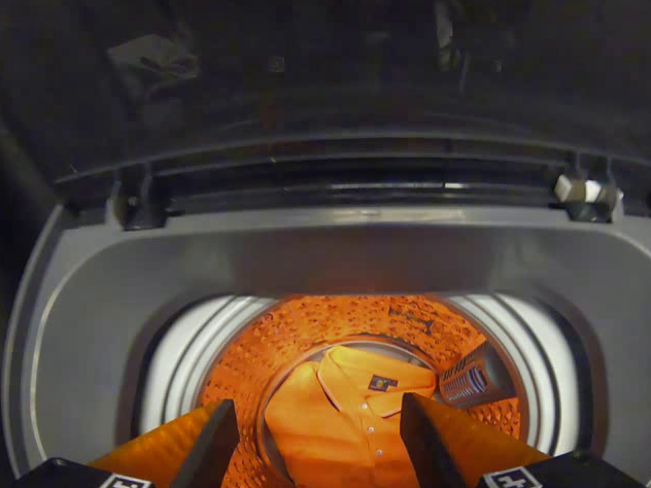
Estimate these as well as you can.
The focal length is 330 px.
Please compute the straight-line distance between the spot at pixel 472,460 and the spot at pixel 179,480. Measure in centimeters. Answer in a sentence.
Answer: As the crow flies, the spot at pixel 472,460 to the spot at pixel 179,480 is 9.4 cm.
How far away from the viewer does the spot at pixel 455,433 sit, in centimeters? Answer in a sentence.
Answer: From where the picture was taken, the spot at pixel 455,433 is about 9.8 cm away.
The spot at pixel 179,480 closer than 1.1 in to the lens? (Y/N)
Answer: N
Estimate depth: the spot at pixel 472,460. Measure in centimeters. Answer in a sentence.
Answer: From the viewpoint of this photo, the spot at pixel 472,460 is 7.7 cm away.
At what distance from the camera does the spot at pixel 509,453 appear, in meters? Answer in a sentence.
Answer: The spot at pixel 509,453 is at a depth of 0.077 m.
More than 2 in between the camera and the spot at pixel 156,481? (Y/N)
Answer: Y
